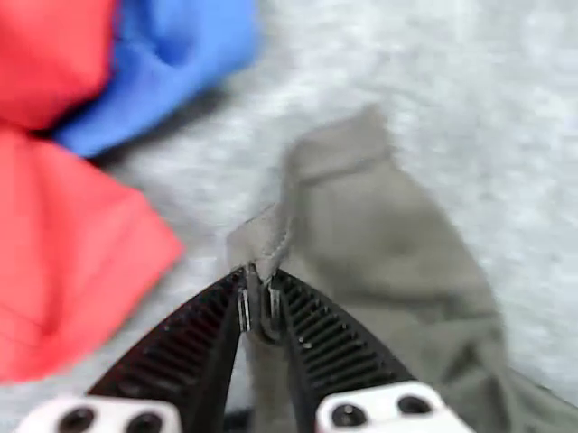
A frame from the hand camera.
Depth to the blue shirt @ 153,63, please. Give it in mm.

122 millimeters

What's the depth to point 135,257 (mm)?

136 millimeters

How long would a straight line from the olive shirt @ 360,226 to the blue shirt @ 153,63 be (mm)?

89 millimeters

